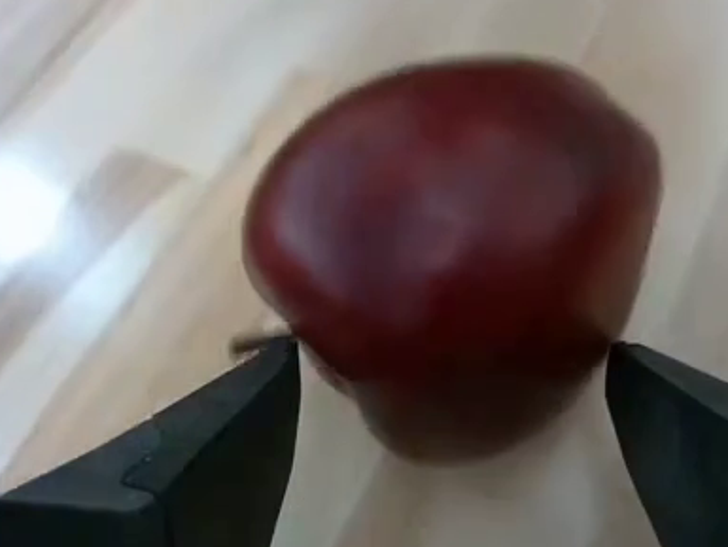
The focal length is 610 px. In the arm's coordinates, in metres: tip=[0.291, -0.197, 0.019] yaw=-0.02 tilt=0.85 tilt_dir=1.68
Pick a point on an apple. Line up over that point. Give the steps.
Apple: at (456, 199)
Where the gripper would land: (457, 366)
Gap right in the image ~ 0.002 m
Gap up in the image ~ 0.015 m
Image right, in the arm's axes = (cos(yaw), sin(yaw)) = (cos(-0.02), sin(-0.02)) = (1.000, -0.020)
Image up, in the arm's axes = (-sin(yaw), cos(yaw)) = (0.020, 1.000)
Move = gap right * image right + gap up * image up = 0.002 * (1.000, -0.020) + 0.015 * (0.020, 1.000) = (0.002, 0.015) m
Target = tip + move = (0.291, -0.197) + (0.002, 0.015) = (0.293, -0.182) m
Length of the move = sqrt(0.002**2 + 0.015**2) = 0.015 m
Lined up before moving (within 0.02 m)? 0.015 < 0.02, so yes
